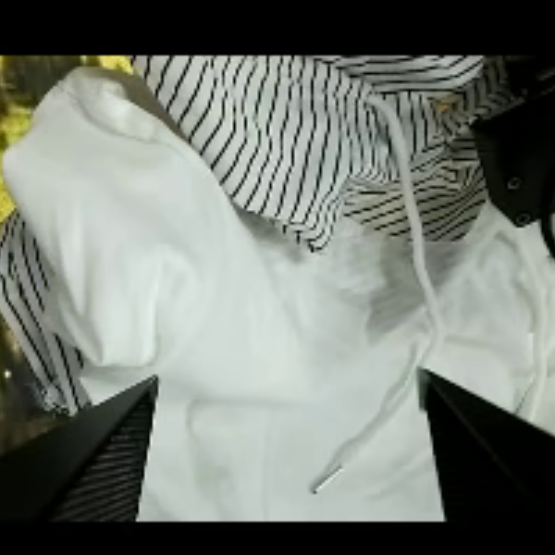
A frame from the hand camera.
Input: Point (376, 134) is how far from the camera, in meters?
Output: about 0.312m
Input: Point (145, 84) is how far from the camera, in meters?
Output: about 0.267m
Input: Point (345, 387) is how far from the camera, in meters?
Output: about 0.338m
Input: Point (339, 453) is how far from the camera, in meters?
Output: about 0.340m
